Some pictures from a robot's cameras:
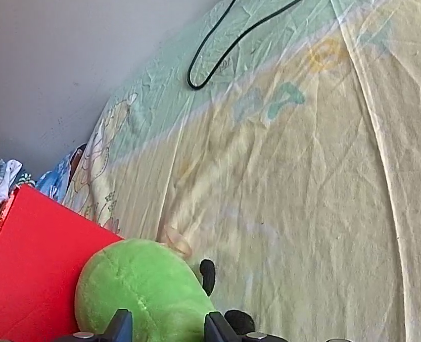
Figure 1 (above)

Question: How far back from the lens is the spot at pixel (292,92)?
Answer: around 29.5 cm

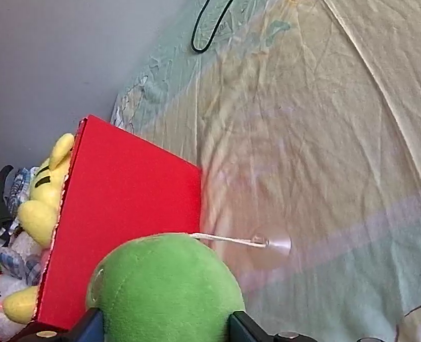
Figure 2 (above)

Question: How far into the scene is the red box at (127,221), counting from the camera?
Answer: around 30.1 cm

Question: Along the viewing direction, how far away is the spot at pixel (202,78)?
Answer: around 49.5 cm

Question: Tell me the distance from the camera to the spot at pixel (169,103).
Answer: around 55.7 cm

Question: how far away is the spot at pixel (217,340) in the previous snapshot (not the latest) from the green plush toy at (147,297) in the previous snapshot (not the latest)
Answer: around 5.9 cm

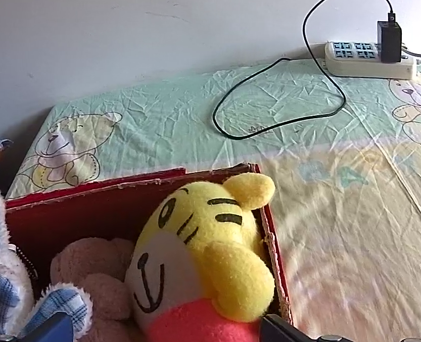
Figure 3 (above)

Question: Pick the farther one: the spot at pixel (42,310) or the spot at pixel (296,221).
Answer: the spot at pixel (296,221)

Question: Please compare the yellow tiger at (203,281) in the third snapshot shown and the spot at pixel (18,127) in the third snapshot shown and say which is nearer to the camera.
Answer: the yellow tiger at (203,281) in the third snapshot shown

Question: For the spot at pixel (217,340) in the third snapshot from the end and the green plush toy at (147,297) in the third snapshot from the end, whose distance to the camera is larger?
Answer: the green plush toy at (147,297) in the third snapshot from the end

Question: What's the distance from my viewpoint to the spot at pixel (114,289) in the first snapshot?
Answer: around 17.1 cm

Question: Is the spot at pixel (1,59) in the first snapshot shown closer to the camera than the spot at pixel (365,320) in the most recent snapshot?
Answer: nope

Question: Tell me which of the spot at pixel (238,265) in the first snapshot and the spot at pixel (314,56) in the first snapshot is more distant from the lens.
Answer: the spot at pixel (314,56) in the first snapshot

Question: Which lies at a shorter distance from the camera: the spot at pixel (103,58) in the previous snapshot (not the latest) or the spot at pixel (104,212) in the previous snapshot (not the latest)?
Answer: the spot at pixel (104,212) in the previous snapshot (not the latest)

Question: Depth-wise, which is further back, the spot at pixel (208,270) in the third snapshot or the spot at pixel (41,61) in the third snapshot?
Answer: the spot at pixel (41,61) in the third snapshot

